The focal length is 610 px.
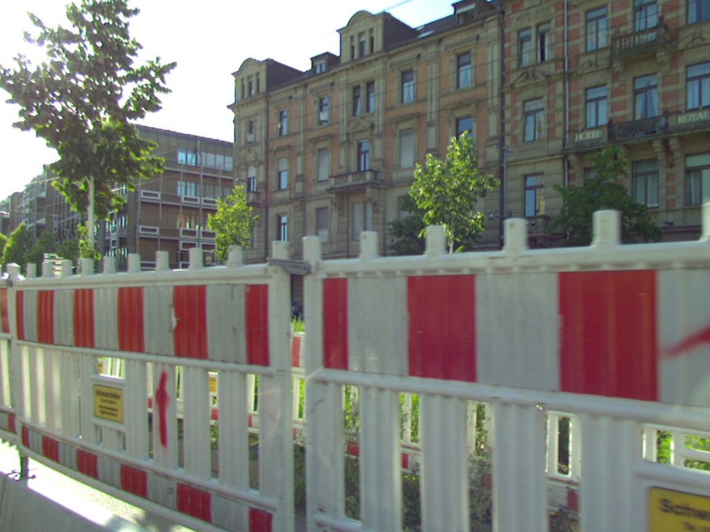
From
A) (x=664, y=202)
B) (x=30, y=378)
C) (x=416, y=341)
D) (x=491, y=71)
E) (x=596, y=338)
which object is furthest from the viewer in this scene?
(x=664, y=202)

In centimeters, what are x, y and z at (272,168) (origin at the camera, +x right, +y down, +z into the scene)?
(-607, -694, 4516)

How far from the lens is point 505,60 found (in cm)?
143

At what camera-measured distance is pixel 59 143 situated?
869 cm

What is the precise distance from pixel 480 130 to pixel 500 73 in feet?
0.43

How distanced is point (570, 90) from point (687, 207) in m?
28.8

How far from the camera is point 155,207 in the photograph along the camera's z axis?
238cm

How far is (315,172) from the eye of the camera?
42.1 meters

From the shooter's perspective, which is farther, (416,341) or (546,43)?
(416,341)

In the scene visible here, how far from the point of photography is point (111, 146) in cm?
964

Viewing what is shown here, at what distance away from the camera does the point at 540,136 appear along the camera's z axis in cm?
136

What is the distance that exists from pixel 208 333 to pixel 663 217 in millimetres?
20028

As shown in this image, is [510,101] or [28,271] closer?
[510,101]

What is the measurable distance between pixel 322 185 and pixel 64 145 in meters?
32.9

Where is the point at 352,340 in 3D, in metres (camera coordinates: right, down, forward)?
(-0.07, 1.94, 16.31)

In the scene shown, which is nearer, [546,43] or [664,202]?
[546,43]

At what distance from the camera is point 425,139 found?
1.54m

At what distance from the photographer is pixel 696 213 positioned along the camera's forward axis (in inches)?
1036

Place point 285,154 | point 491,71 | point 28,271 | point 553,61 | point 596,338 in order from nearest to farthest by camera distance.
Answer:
point 553,61 < point 491,71 < point 596,338 < point 285,154 < point 28,271

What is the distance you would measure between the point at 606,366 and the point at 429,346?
11.8 meters

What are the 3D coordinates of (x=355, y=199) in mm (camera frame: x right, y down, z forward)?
(17, -4156, 39427)

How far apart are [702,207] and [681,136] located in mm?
3037

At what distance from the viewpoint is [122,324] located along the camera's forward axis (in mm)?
27032
